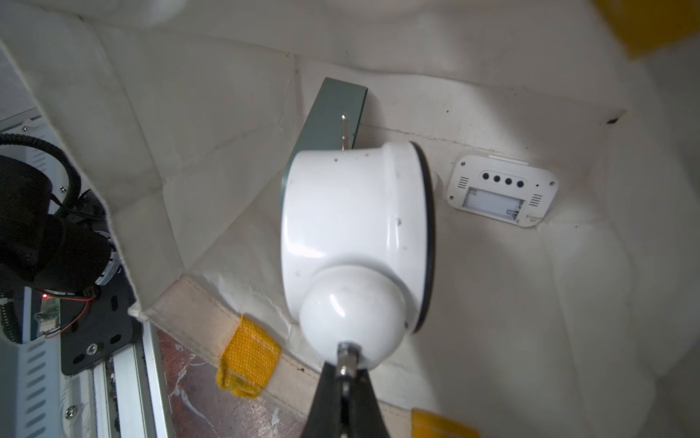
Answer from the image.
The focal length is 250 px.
Please identify which of the spot at (178, 289) and the spot at (94, 129) is nearest the camera.
=> spot at (94, 129)
Less than 10 centimeters between the lens and the spot at (64, 287)?
=> No.
Do you think the spot at (124, 224) or the spot at (169, 210) is closer to the camera?
=> spot at (124, 224)
what depth is the spot at (277, 382) at
Answer in centimetres. Just the number.
=> 15.7
the depth at the spot at (302, 381), in centimetres? Just the number.
=> 16.0
